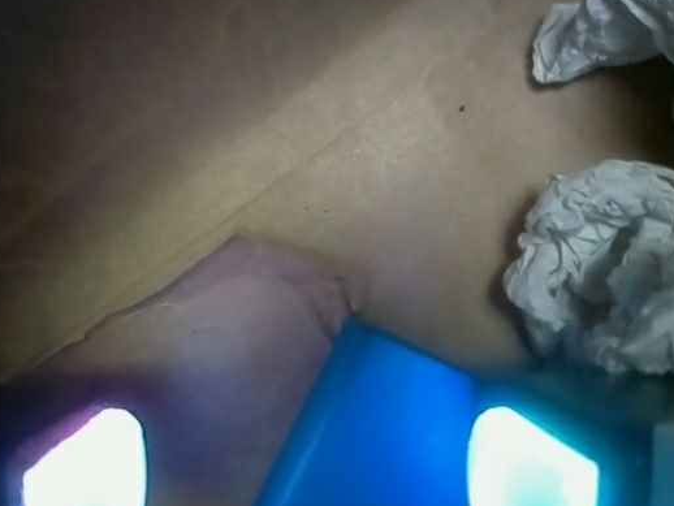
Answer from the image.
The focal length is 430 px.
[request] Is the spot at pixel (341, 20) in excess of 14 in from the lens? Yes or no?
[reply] no
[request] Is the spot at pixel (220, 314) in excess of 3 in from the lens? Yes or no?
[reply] yes
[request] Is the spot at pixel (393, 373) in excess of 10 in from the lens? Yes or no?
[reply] no
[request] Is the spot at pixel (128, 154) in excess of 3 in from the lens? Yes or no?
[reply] yes
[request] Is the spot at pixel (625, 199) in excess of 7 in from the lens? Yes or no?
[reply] no
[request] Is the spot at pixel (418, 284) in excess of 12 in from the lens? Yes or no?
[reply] no
